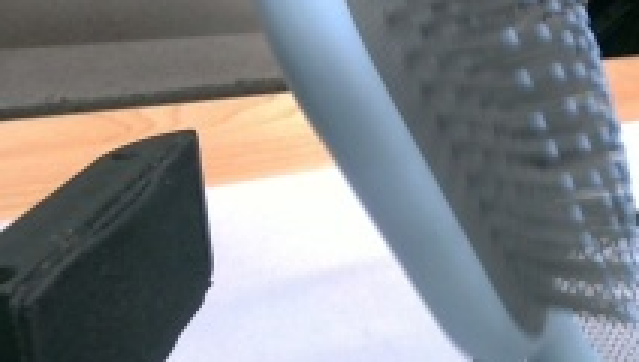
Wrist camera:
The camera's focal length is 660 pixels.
hairbrush (x, y) = column 453, row 70
estimated depth of the point at column 622, row 10 = 127.6 centimeters
depth reading for the point at column 251, row 179 = 35.1 centimeters
